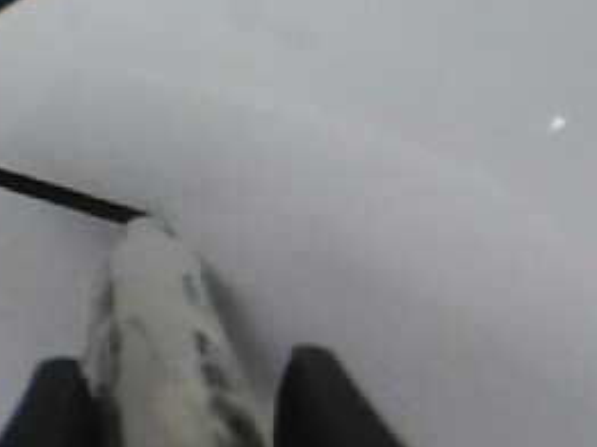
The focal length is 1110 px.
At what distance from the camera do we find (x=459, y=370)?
6.62 inches

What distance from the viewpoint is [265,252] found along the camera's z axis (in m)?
0.172

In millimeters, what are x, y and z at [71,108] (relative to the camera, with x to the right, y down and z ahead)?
(-36, -18, 176)

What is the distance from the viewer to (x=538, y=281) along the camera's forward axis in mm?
160

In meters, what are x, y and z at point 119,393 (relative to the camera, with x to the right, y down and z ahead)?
(-0.016, 0.016, 0.103)

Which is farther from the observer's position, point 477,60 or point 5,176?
point 5,176

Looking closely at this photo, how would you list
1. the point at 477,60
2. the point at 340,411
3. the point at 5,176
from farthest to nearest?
the point at 5,176
the point at 477,60
the point at 340,411

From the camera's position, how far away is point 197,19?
0.164 m

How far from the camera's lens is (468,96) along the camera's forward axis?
15.4cm

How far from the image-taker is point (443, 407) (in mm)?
170

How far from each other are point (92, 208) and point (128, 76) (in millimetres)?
24

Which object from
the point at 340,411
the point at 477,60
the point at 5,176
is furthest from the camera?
the point at 5,176

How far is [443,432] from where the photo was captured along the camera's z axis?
6.74 inches

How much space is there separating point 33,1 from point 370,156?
5.9 centimetres

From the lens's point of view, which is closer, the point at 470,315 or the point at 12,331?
the point at 470,315

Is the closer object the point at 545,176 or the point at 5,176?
the point at 545,176

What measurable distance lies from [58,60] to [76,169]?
1.8 centimetres

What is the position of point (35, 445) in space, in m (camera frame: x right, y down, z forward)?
(-0.022, 0.018, 0.093)

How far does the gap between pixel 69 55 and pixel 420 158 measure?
58mm

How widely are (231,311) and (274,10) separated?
4.8 centimetres

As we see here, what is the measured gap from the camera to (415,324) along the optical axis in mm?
168

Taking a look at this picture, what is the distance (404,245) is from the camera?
16.5cm
